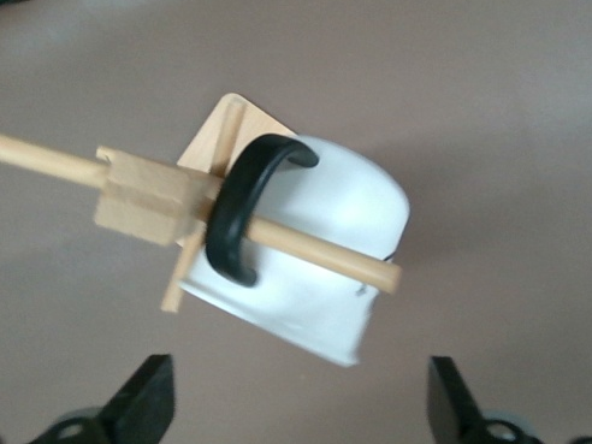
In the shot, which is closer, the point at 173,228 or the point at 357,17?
the point at 173,228

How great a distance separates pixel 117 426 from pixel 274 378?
39.9 cm

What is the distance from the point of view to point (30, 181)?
0.497m

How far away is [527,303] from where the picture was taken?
49.4 centimetres

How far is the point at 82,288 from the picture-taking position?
501 mm

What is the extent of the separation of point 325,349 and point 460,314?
33.5 cm

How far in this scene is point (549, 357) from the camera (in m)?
0.496

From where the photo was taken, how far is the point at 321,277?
0.645ft

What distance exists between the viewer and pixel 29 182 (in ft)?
1.631

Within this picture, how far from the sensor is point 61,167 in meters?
0.175

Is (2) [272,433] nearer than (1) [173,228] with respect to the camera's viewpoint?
No

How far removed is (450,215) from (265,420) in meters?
0.295

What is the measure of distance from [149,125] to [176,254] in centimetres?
13.6

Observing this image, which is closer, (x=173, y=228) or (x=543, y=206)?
(x=173, y=228)

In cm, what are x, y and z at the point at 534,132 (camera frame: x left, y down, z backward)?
(-26.0, -9.7, -48.4)

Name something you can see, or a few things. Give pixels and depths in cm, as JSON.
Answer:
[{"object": "cup", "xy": [333, 197], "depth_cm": 20.2}]

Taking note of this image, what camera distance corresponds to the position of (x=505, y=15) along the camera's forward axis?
47.8 centimetres

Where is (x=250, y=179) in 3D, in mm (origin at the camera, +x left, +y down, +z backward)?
(16, -15, -169)
